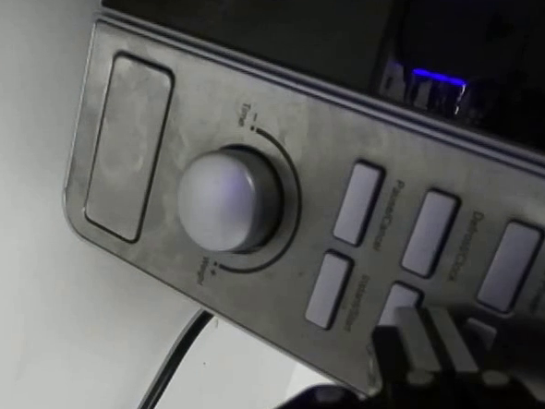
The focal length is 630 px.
Determine the physical width of the round knob. I need it in inches. Tell me briefly. Answer: Close to 1.2 inches.
What distance is there between the control panel @ (418, 256) and the round knob @ (230, 197) (inches)? Tell me briefly. Answer: Roughly 2.2 inches.
What's the depth to the round knob (inches)? Tell me briefly. Answer: 7.1 inches or so.
